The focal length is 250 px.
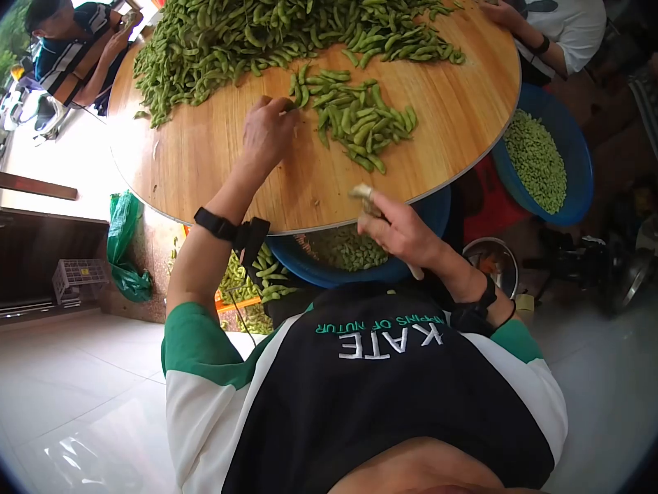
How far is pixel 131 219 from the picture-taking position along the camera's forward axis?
128.2 cm

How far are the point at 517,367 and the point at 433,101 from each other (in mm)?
424

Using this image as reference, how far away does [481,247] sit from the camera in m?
1.075

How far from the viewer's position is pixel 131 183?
0.427m

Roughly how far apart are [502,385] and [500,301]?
0.590 ft

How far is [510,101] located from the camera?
350mm

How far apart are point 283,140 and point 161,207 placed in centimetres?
28.6

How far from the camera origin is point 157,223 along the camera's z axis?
1.324 m

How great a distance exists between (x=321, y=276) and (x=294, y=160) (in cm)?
23.8

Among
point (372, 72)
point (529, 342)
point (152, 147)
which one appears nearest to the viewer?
point (529, 342)

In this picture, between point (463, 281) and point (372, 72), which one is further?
point (372, 72)

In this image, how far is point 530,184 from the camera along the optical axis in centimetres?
55.7

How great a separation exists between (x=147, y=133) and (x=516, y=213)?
113.2 cm

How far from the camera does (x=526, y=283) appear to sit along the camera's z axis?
41.95 inches

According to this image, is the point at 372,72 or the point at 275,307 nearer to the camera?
the point at 372,72

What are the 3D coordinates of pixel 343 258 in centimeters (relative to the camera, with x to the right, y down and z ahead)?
(3.4, 2.7, 59.5)

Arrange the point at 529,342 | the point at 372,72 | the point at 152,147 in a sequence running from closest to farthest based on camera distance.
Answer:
the point at 529,342 → the point at 372,72 → the point at 152,147

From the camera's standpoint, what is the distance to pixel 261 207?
1.285 ft

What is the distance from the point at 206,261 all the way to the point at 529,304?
1.395m

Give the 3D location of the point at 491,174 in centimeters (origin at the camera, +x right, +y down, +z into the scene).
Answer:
(50.8, -21.9, 64.6)

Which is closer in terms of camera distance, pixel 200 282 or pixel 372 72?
pixel 200 282

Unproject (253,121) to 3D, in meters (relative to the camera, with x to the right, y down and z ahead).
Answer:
(-0.104, -0.172, 0.307)

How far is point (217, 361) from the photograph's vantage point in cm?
22.0
